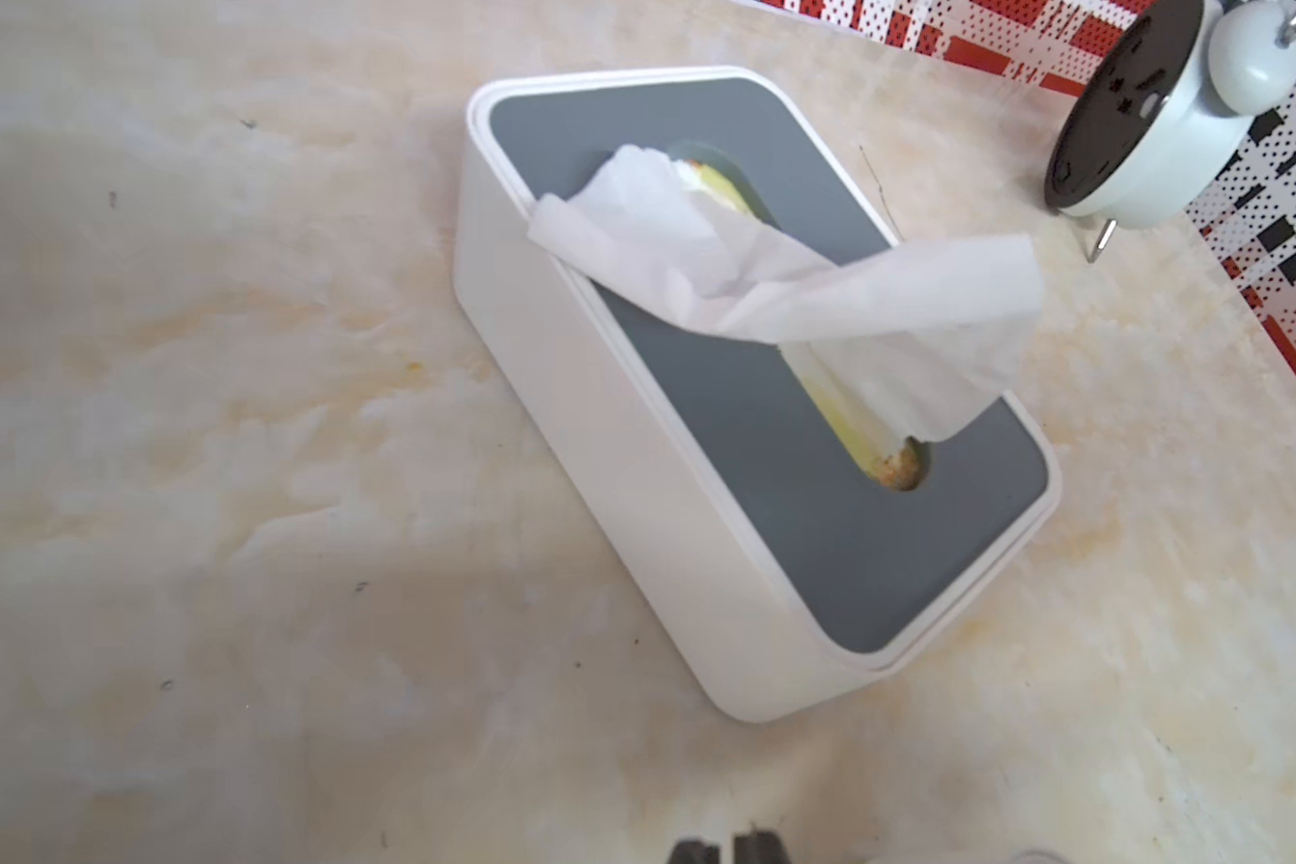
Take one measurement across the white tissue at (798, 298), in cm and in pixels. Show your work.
Real size ≈ 11.7 cm
Opposite edges: (529, 236), (1020, 350)
Apparent size = √((1020 - 529)² + (350 - 236)²) = 504 px
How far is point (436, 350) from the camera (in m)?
0.203
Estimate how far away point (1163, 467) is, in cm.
35.8
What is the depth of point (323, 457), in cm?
17.6
